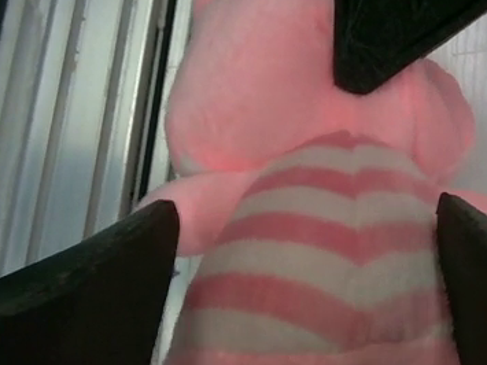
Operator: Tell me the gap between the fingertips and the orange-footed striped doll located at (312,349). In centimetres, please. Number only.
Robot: 3.8
